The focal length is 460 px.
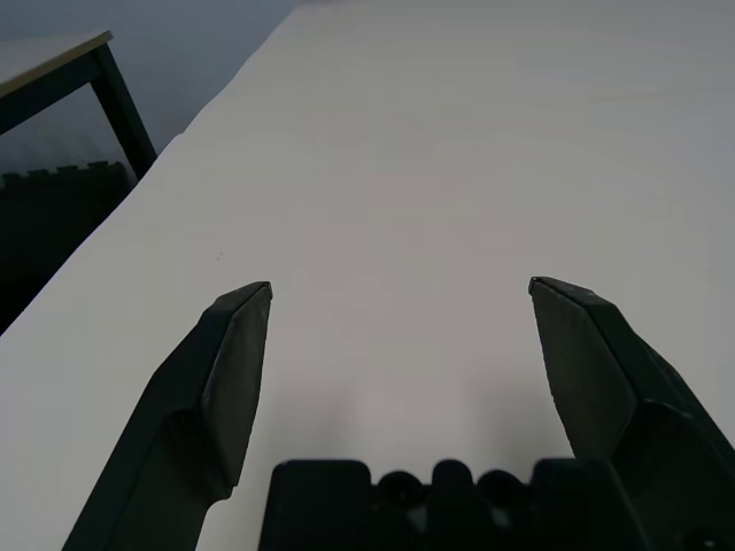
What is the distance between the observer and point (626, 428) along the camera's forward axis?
0.08 meters

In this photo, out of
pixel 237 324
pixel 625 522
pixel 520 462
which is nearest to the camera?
pixel 625 522

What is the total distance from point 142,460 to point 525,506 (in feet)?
0.18

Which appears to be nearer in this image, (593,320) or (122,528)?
(122,528)

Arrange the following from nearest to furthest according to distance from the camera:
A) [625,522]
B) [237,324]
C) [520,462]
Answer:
[625,522] → [237,324] → [520,462]

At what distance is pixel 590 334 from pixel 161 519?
8.7 cm

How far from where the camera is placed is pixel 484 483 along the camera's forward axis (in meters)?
0.06

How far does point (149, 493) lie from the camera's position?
66 millimetres

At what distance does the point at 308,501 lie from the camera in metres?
0.06

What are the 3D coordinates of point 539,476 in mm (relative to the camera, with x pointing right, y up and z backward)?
(24, -28, -63)

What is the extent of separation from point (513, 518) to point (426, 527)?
12 mm

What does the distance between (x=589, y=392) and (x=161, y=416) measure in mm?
83

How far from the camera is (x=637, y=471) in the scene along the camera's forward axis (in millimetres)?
83

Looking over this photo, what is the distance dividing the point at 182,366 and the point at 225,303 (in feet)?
0.07

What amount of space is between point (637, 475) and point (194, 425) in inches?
3.15

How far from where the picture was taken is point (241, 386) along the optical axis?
3.73 inches

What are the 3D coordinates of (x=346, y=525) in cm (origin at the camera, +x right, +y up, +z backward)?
(-0.3, -3.3, -6.0)

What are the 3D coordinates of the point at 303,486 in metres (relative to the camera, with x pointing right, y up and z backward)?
(-0.009, -0.030, -0.065)

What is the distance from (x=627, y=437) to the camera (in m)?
0.08

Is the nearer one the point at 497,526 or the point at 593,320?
the point at 497,526

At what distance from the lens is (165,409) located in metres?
0.07

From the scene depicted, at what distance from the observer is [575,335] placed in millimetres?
102

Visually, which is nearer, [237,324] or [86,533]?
[86,533]
